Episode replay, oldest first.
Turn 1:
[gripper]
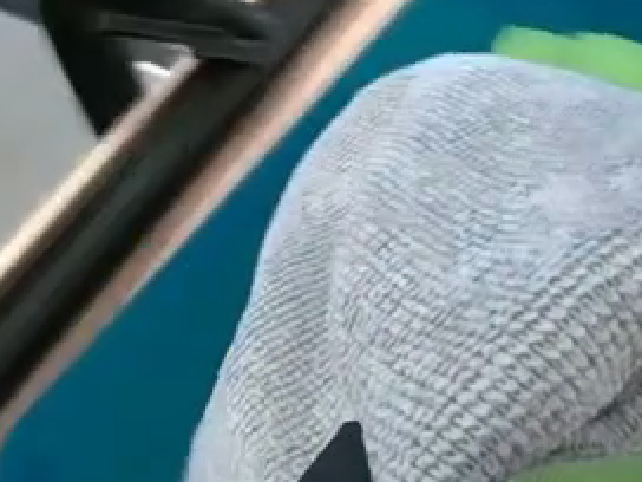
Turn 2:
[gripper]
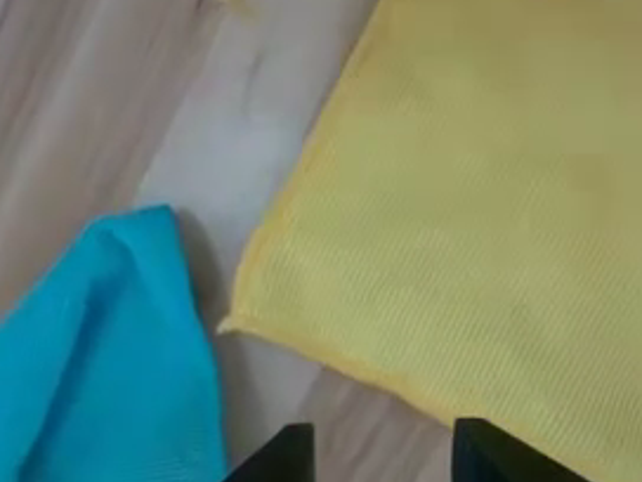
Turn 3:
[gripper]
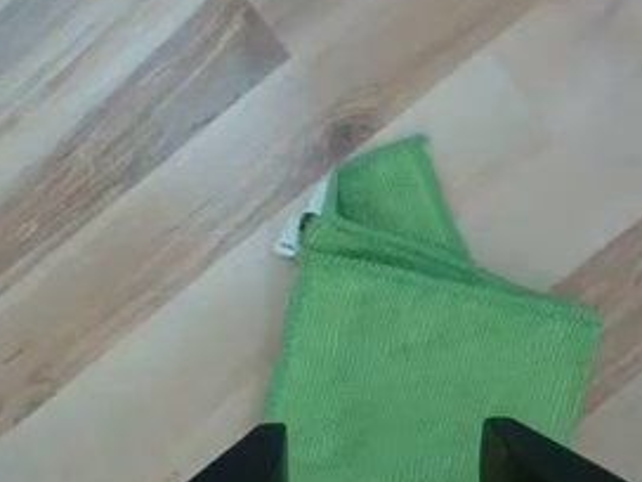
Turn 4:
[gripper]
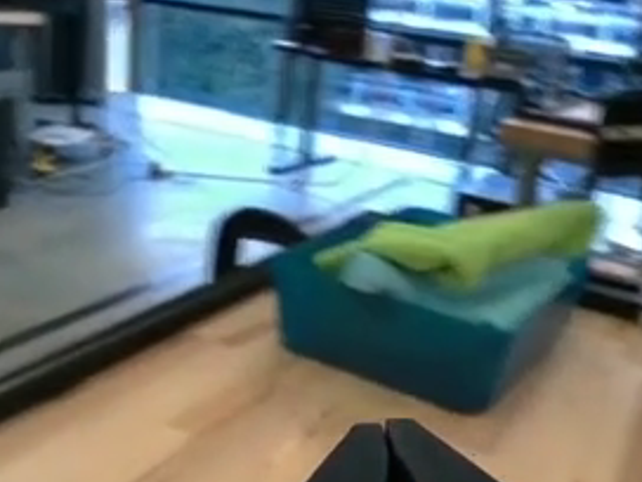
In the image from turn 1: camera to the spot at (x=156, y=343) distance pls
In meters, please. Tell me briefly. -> The depth is 0.174 m.
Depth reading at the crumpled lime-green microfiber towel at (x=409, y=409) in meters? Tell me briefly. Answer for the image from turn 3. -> 0.274 m from the camera.
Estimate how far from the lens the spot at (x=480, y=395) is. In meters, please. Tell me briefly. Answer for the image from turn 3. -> Its depth is about 0.274 m.
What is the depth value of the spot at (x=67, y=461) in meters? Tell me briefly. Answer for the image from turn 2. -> Somewhere near 0.260 m.
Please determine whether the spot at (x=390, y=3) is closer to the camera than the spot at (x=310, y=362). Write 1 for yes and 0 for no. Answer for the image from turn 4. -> 0
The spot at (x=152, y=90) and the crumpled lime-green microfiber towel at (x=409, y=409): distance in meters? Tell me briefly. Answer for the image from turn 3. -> roughly 0.157 m
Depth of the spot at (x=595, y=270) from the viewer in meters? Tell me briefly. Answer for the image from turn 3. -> It's roughly 0.291 m from the lens.
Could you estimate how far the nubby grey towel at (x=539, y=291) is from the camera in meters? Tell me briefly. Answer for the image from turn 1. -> The depth is 0.088 m.
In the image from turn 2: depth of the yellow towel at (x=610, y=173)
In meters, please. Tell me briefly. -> 0.230 m or so.
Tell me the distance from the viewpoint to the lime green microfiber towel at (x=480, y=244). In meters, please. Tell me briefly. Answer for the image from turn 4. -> It's 0.552 m away.
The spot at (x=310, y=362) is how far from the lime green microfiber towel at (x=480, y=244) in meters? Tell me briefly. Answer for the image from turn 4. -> Best guess: 0.148 m.
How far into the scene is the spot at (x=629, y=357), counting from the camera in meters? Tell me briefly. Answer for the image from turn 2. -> Around 0.226 m.
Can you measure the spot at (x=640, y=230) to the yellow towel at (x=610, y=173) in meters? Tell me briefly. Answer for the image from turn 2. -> About 0.019 m, straight-line.
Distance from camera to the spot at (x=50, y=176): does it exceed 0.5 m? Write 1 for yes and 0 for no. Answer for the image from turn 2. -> 0
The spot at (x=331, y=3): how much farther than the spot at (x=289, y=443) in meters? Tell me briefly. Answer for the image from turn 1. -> By about 0.206 m.
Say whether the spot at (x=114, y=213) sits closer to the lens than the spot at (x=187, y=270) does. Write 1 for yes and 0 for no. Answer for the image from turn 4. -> 0
